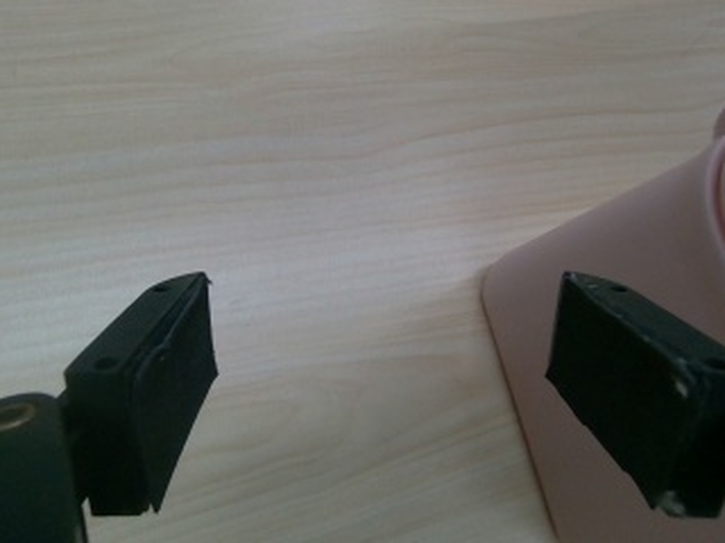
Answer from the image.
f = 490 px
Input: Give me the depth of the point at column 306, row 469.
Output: The distance from the camera to the point at column 306, row 469 is 20.4 centimetres.
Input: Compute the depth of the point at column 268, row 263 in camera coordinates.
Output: The point at column 268, row 263 lies at roughly 21.7 centimetres from the camera.
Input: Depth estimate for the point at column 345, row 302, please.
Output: In this image, the depth of the point at column 345, row 302 is roughly 22.4 centimetres.
